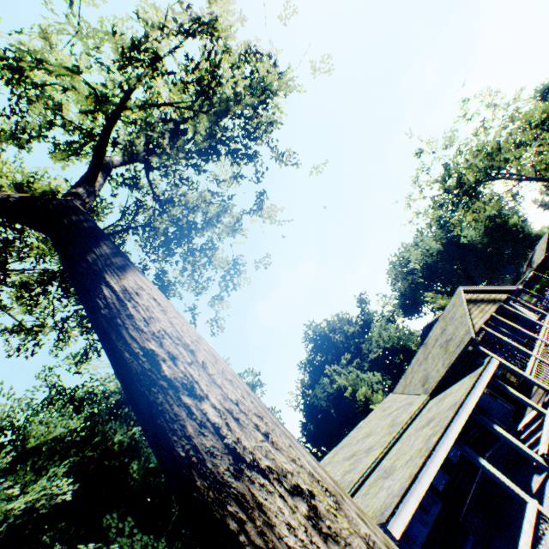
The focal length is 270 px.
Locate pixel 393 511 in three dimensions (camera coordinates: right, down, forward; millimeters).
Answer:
(2766, 5522, 6391)

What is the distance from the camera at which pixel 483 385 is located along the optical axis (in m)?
10.9

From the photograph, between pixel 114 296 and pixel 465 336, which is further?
pixel 465 336

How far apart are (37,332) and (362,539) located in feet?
41.4

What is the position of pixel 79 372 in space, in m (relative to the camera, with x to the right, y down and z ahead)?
(-25.35, 12.76, 35.66)

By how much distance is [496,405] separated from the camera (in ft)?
51.3

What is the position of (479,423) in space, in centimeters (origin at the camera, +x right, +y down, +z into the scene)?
(1074, 781, 1441)

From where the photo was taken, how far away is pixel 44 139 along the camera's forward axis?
854 centimetres

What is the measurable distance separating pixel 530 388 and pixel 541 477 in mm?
6598

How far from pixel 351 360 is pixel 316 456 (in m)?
17.1

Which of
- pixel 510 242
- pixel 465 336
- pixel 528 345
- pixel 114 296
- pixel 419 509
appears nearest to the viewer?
pixel 114 296

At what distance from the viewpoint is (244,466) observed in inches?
39.6

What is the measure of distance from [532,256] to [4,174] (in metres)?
83.0

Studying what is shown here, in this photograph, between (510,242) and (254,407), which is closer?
(254,407)

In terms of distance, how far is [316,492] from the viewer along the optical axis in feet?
3.19

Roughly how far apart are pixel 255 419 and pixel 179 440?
318 millimetres

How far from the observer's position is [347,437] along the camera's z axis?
1844 cm

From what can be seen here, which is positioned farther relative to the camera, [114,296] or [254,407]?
[114,296]

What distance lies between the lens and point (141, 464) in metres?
29.9

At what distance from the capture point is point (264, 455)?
1.05 meters

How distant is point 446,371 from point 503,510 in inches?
222

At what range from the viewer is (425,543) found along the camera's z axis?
366 inches

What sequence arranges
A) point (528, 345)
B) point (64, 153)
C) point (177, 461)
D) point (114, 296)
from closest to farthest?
point (177, 461)
point (114, 296)
point (64, 153)
point (528, 345)
